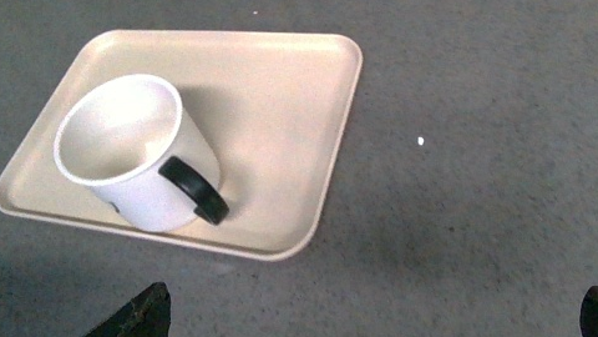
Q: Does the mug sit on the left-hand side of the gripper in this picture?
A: Yes
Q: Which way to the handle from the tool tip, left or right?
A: Left
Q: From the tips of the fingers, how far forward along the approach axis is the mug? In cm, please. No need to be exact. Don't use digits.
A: Twenty-eight centimetres
